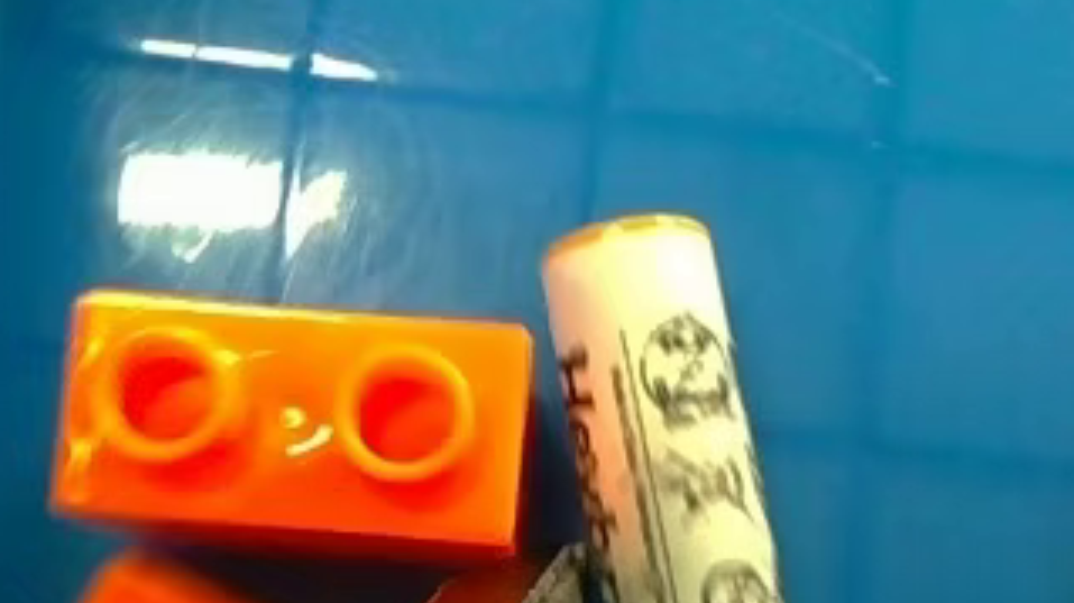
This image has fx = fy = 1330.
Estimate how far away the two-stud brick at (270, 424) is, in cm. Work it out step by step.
Actual size: about 3.2 cm
Edges: (62, 407), (525, 445)
Size in the image = sqrt((525 - 62)^2 + (445 - 407)^2) = 465 px
Depth = focal length * actual size / size in the image = 1330 * 3.2 / 465 = 9.2 cm
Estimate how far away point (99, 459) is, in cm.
9.2
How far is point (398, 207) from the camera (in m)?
0.12
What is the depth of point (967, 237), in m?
0.12
